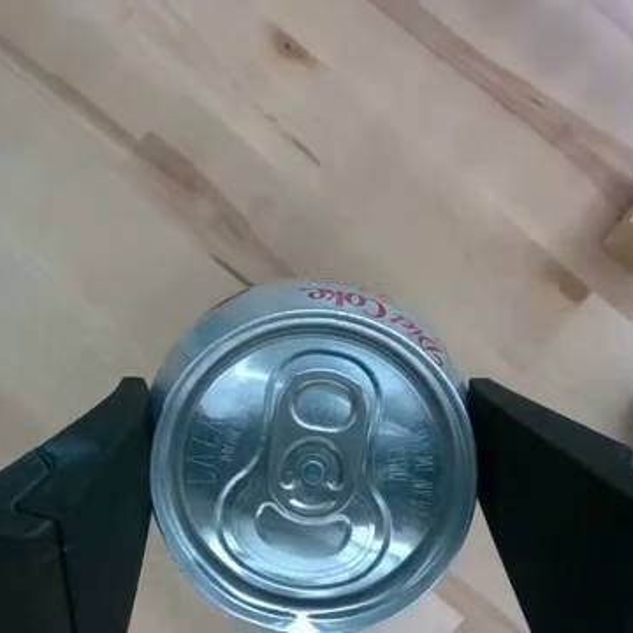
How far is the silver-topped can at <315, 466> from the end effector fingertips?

0.016 meters

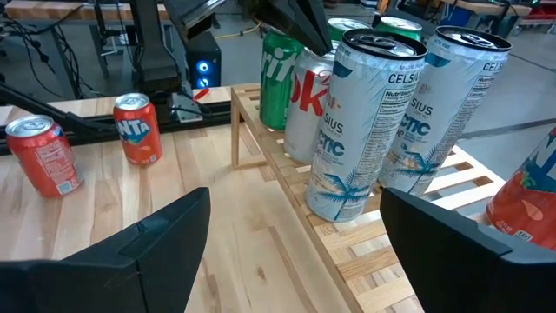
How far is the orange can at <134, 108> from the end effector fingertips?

0.432 meters

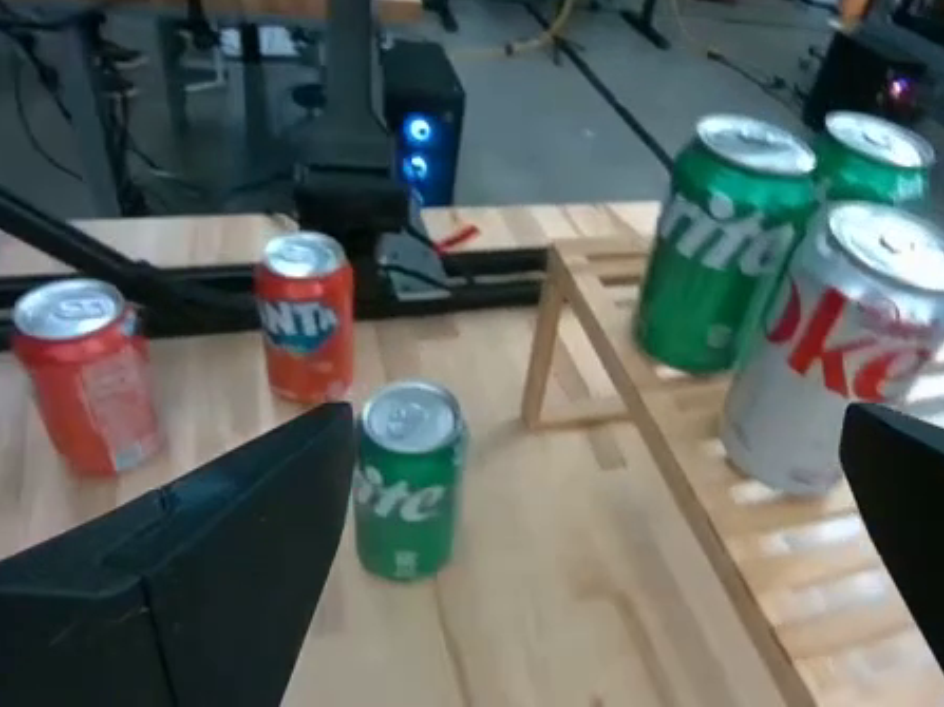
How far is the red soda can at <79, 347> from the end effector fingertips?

0.394 meters

